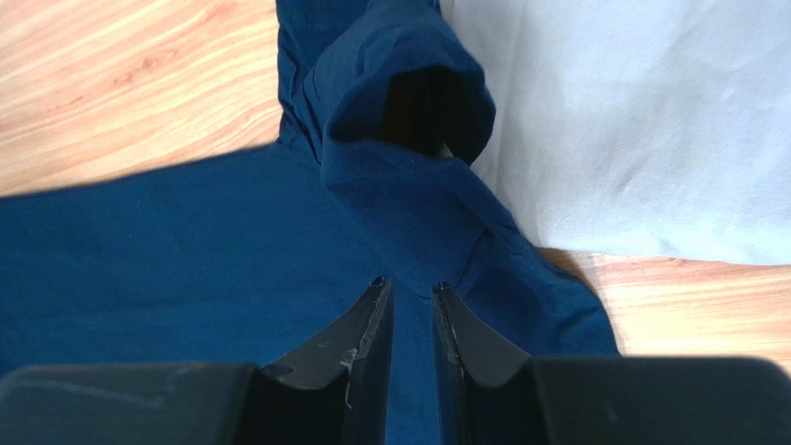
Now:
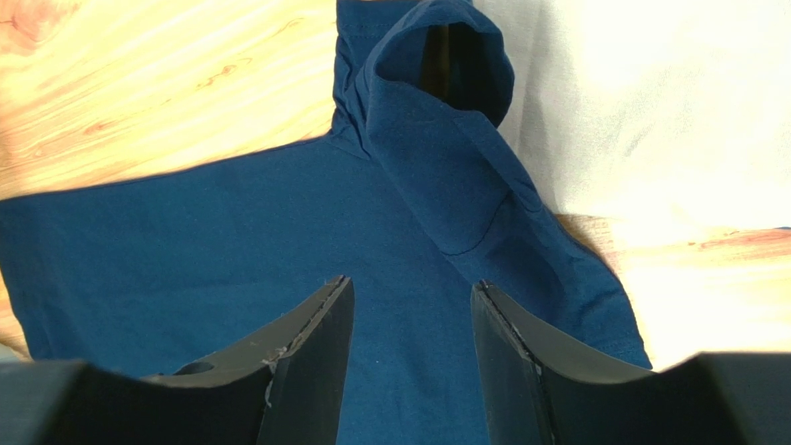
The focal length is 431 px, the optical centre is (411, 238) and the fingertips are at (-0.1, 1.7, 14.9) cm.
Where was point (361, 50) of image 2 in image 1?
[309, 45]
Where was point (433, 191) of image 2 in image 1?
[403, 239]
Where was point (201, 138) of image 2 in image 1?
[126, 144]
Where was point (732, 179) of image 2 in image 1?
[731, 219]
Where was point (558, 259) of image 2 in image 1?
[536, 283]
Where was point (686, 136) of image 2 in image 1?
[684, 171]
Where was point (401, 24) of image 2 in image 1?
[359, 67]
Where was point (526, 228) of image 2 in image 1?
[505, 260]
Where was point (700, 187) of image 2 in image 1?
[698, 228]
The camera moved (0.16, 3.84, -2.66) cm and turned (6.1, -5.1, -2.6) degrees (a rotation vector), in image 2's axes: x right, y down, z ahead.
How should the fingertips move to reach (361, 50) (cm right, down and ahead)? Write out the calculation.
Same point in image 1: (309, 45)
Lens distortion: small
Without the rotation = (309, 45) rotated by (-6.1, 5.1, 2.6) degrees = (359, 97)
Shift in y = 97 - 50 = 47 px
Pixels from centre = 97 - 238 = -141 px
Depth = (focal length · move down - pixels from centre · move ahead) / shift = (431 · 3.84 - (-141) · (-2.66)) / 47 = (1655.04 - 375.06) / 47 = 1279.98 / 47 = 27.2 cm
Right of the camera = (x - centre x) · depth / focal length = (361 - 411) · 27.2 / 431 = -3.2 cm
Down from the camera = (y - centre y) · depth / focal length = (50 - 238) · 27.2 / 431 = -11.9 cm
From the fingertips = (right, down, depth) - fingertips = (-3.2, -11.9, 27.2) - (-0.1, 1.7, 14.9) = (-3.1, -13.6, 12.3) cm
Would the fingertips close on that exact spot? no
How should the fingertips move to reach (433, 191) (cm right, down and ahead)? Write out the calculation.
Same point in image 1: (403, 239)
Lens distortion: small
Without the rotation = (403, 239) rotated by (-6.1, 5.1, 2.6) degrees = (440, 286)
Shift in y = 286 - 191 = 95 px
Pixels from centre = 286 - 238 = 48 px
Depth = (focal length · move down - pixels from centre · move ahead) / shift = (431 · 3.84 - 48 · (-2.66)) / 95 = (1655.04 - (-127.68)) / 95 = 1782.72 / 95 = 18.8 cm
Right of the camera = (x - centre x) · depth / focal length = (433 - 411) · 18.8 / 431 = 1.0 cm
Down from the camera = (y - centre y) · depth / focal length = (191 - 238) · 18.8 / 431 = -2.1 cm
From the fingertips = (right, down, depth) - fingertips = (1.0, -2.1, 18.8) - (-0.1, 1.7, 14.9) = (1.1, -3.8, 3.9) cm
Would the fingertips close on that exact spot? no
